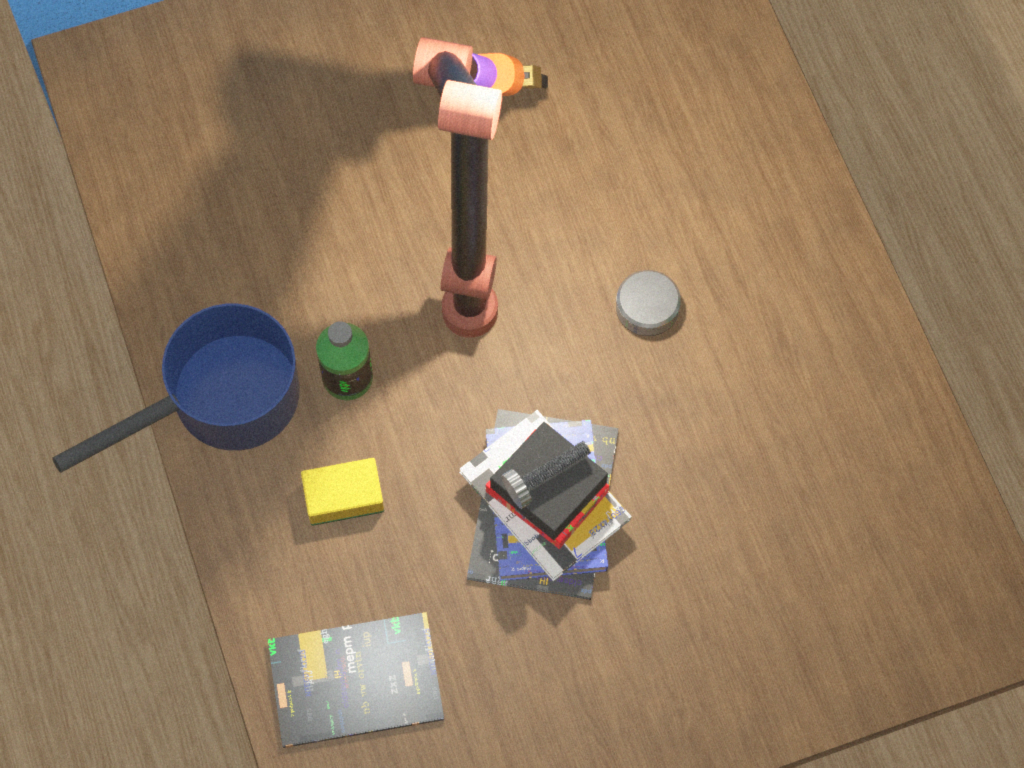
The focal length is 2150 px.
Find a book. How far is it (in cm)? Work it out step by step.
Location: (355, 680)
Edges: (275, 693), (435, 666)
Size in pixels = √((435 − 275)² + (693 − 666)²) = 162 px
True size ≈ 20.1 cm
Distance = focal length × true size / size in pixels = 2150 × 20.1 / 162 = 266.8 cm
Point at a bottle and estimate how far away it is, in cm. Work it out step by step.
Location: (344, 361)
Edges: (319, 364), (369, 356)
Size in pixels = √((369 − 319)² + (364 − 356)²) = 51 px
True size ≈ 6.3 cm
Distance = focal length × true size / size in pixels = 2150 × 6.3 / 51 = 265.6 cm
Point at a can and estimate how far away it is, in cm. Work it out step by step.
Location: (648, 303)
Edges: (648, 270), (648, 335)
Size in pixels = 335 − 270 = 65 px
True size ≈ 8.9 cm
Distance = focal length × true size / size in pixels = 2150 × 8.9 / 65 = 294.4 cm
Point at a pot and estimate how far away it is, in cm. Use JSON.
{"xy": [217, 384], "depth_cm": 282.5}
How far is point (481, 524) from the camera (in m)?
2.746
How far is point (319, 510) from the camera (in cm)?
272.0
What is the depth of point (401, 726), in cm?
265.0
